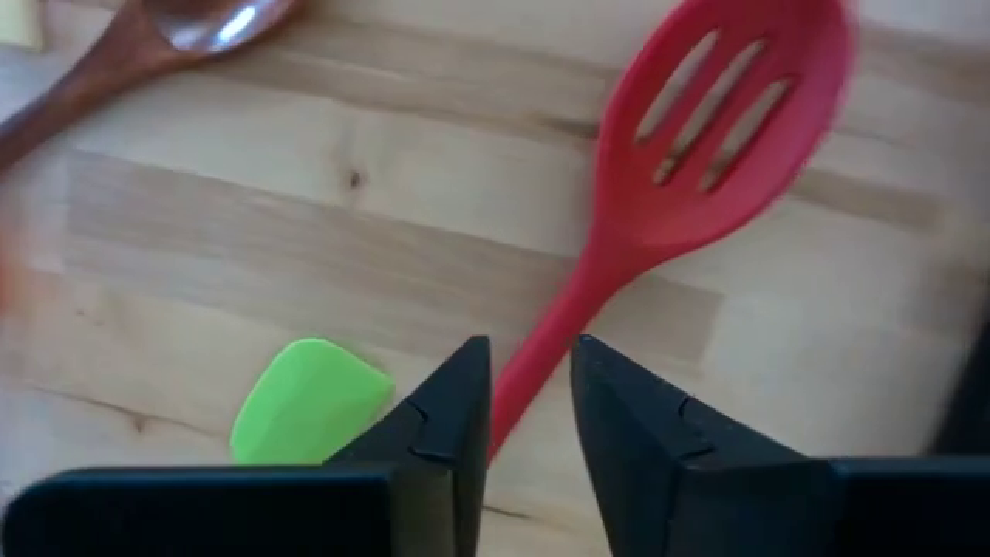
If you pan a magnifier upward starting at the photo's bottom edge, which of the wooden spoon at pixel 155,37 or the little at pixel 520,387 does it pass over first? the little
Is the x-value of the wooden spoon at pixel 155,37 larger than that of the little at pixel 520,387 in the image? no
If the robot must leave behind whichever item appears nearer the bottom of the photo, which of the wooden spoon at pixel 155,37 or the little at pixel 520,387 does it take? the wooden spoon
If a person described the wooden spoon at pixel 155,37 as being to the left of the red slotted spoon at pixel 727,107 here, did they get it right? yes
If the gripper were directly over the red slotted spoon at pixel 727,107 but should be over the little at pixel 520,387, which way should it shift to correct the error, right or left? left
